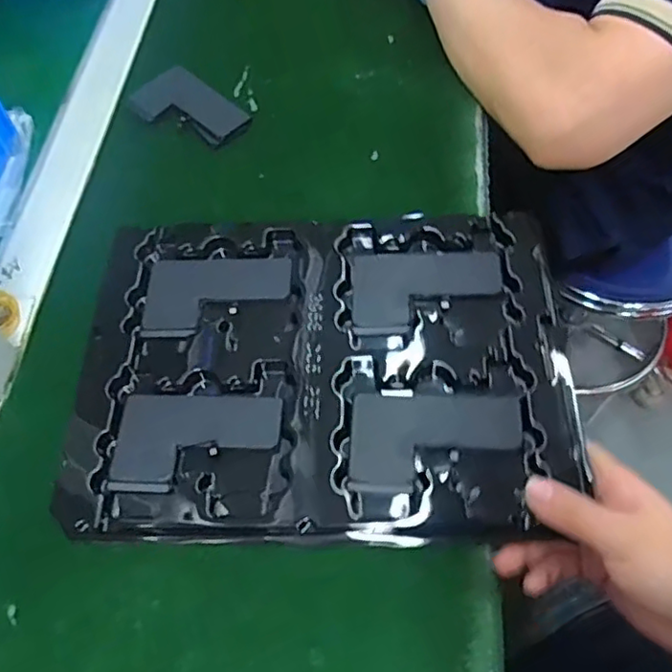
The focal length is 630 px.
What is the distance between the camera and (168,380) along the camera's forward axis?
1.275 ft

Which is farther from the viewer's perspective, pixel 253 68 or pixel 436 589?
pixel 253 68

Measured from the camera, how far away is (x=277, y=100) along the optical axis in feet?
1.697

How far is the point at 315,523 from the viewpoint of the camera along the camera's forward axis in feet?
1.111

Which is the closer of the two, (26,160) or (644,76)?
(644,76)

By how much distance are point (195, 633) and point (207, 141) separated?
34.8cm

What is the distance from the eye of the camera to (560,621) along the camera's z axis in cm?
49.3

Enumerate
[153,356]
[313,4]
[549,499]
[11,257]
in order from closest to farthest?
[549,499], [153,356], [11,257], [313,4]

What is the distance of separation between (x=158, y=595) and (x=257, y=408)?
115mm

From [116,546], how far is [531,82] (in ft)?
1.280

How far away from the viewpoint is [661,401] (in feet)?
3.722

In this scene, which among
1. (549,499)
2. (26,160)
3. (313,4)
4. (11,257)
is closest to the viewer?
(549,499)

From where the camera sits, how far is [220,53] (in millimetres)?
545

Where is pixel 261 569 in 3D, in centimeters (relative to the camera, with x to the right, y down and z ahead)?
(-3.9, 12.3, 33.2)

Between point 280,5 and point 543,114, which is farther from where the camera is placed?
point 280,5

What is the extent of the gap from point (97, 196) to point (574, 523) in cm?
39.7

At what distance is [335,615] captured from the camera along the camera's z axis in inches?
12.60

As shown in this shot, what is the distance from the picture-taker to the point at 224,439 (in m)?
0.369

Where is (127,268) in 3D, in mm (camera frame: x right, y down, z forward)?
(-142, -46, 430)

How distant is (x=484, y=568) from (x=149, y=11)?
0.550 meters

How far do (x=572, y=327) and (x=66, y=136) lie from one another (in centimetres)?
89.4

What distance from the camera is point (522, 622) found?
19.30 inches

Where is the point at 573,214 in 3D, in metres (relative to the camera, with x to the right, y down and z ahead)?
(0.259, -0.132, 0.685)
